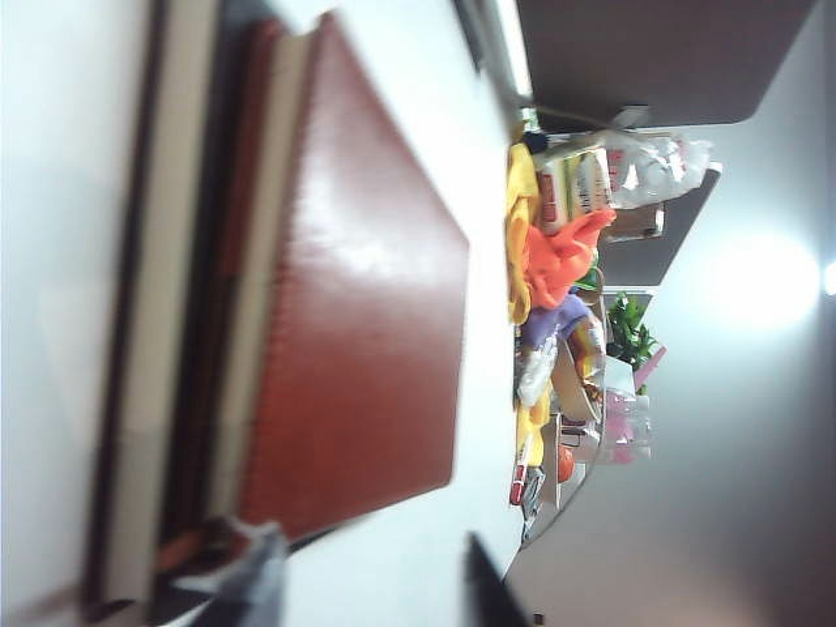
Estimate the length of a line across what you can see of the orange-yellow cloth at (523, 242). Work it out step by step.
True span ~ 24.7 cm
Endpoints: (523, 144), (523, 321)
Apparent span = 321 - 144 = 177 px
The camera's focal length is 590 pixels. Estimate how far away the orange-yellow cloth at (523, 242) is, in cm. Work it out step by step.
Distance from the camera = focal length * true span / apparent span = 590 * 24.7 / 177 = 82.3 cm
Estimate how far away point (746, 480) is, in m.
4.319
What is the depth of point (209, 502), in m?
0.142
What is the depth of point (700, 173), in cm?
96.1
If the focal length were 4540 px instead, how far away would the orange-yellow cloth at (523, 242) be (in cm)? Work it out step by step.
Distance from the camera = focal length * true span / apparent span = 4540 * 24.7 / 177 = 633.5 cm
